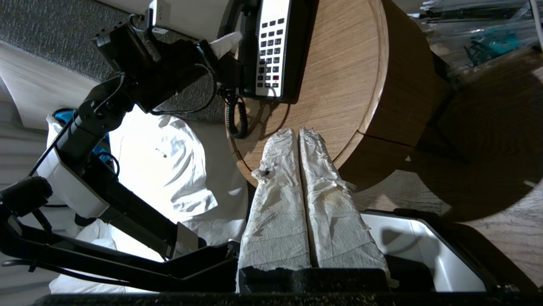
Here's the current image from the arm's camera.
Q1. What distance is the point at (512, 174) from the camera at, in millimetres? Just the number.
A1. 680

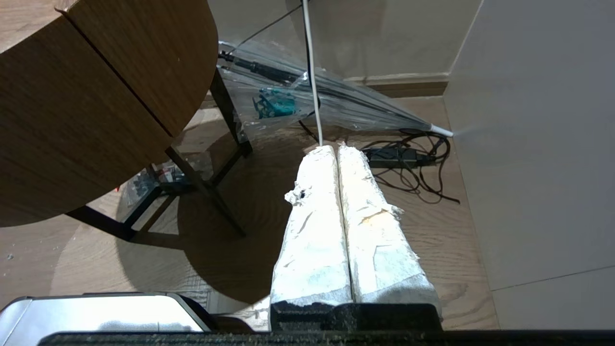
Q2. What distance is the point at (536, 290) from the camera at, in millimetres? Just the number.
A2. 489

